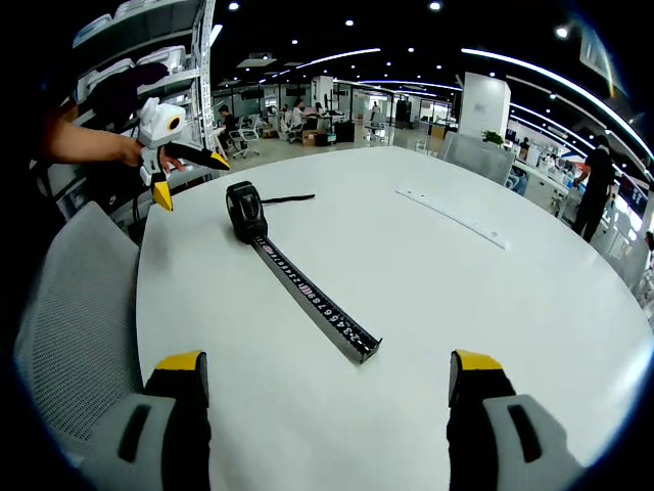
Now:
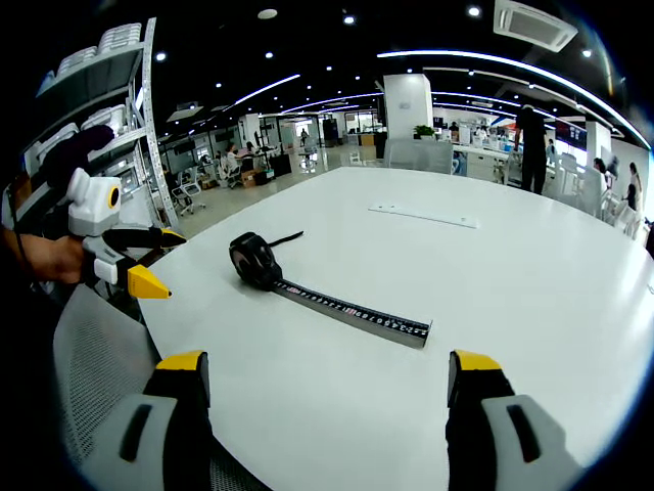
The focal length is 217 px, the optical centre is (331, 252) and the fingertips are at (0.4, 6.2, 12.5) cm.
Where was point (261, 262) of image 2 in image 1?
[245, 212]
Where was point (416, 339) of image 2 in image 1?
[355, 351]
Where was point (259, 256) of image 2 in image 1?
[244, 205]
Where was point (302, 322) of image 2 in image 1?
[259, 284]
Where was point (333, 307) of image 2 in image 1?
[292, 279]
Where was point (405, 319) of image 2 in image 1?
[355, 323]
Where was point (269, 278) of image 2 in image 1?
[252, 231]
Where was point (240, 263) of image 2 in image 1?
[230, 209]
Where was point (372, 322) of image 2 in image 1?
[319, 311]
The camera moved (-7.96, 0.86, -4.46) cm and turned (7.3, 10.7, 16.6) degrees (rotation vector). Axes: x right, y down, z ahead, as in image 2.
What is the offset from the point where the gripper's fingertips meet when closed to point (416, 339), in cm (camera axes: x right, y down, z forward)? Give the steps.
In image 1: (355, 351)
Lens distortion: too large to triangulate
Estimated depth ≈ 21.5 cm
Right of the camera ≈ 9.5 cm
Down from the camera ≈ 9.6 cm
From the fingertips = (right, down, depth) - fingertips = (9.5, 9.6, 21.5) - (0.4, 6.2, 12.5) = (9.1, 3.4, 9.0) cm
Is that point where the fingertips would close? no
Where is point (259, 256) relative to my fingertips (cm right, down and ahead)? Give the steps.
In image 1: (244, 205)
Lens distortion: small
With the camera's turn undone = (244, 205) rotated by (-7.3, -10.7, -16.6) degrees = (187, 265)
Shift in x = 187 - 259 = -72 px
Pixels from centre = 187 - 331 = -144 px
Depth = (focal length × move right - pixels from centre × move ahead) / shift = (217 × (-7.96) - (-144) × (-4.46)) / (-72) = (-1727.32 - 642.24) / (-72) = -2369.56 / (-72) = 32.9 cm
Right of the camera ≈ -11.4 cm
Down from the camera ≈ 0.5 cm
From the fingertips = (right, down, depth) - fingertips = (-11.4, 0.5, 32.9) - (0.4, 6.2, 12.5) = (-11.8, -5.7, 20.4) cm
Is that point where the fingertips would close? no
